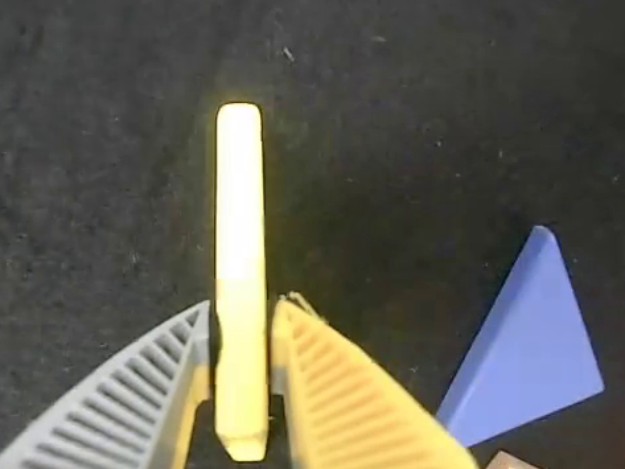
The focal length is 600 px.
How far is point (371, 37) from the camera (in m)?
0.117
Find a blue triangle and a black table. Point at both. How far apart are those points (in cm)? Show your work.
Blue triangle: at (529, 342), depth ≈ 13.5 cm
Black table: at (42, 119), depth ≈ 12.1 cm
Offset across the image ≈ 11.4 cm
Depth offset = 13.5 − 12.1 = 1.4 cm
Straight-line distance = √(offset across the image² + depth offset²) = √(11.4² + 1.4²) = 11.5 cm
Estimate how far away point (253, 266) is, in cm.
11.9
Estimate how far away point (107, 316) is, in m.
0.139
